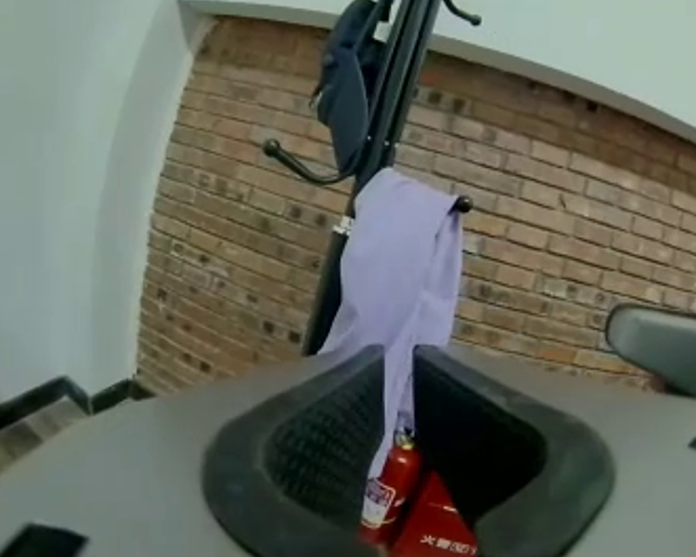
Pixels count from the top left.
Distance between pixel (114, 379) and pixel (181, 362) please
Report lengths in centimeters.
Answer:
I'd say 30.2 cm.
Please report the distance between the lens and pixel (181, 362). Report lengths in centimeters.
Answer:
It's roughly 107.8 cm from the lens.
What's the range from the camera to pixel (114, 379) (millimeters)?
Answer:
1080 mm.
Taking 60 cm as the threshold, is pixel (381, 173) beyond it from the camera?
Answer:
no
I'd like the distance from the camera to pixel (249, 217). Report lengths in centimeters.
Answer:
About 89.9 cm.
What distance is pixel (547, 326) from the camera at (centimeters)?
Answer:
Close to 78.3 cm.
